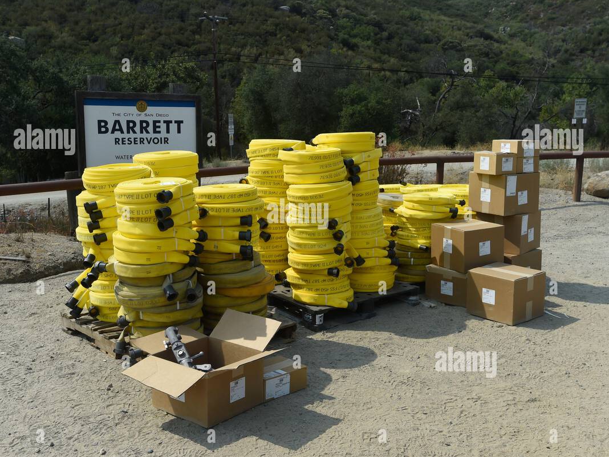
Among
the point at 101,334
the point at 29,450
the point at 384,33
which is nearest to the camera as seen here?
the point at 29,450

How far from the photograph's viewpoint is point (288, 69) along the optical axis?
4271cm

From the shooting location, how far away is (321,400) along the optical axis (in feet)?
14.3

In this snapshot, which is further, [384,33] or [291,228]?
[384,33]

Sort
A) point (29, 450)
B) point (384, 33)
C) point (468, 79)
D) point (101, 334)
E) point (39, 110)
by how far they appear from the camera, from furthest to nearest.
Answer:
point (384, 33) > point (468, 79) > point (39, 110) > point (101, 334) > point (29, 450)

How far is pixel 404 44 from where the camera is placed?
197 feet

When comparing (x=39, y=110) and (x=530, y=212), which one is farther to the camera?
(x=39, y=110)

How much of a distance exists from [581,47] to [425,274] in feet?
210

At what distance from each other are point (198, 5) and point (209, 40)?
24.9 ft

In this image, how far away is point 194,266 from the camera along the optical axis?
16.9 ft

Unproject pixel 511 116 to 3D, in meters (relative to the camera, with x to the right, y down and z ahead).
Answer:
(12.69, -6.89, 39.25)

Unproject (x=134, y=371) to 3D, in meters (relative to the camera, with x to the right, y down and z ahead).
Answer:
(-1.07, 0.91, 3.99)

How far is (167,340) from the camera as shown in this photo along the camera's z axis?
4494mm

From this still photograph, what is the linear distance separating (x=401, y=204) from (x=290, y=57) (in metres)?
45.2

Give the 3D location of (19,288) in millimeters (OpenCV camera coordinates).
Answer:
(-3169, 666, 7017)

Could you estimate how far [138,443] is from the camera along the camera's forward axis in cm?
374

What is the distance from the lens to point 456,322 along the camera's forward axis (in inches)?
238

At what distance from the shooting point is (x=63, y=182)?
7439 mm

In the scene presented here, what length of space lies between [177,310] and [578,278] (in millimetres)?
5054

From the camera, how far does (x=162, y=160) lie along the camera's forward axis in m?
6.02

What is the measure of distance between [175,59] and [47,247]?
39963 millimetres

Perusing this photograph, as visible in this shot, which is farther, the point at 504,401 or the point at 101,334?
the point at 101,334

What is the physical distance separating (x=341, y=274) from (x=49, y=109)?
31.6 metres
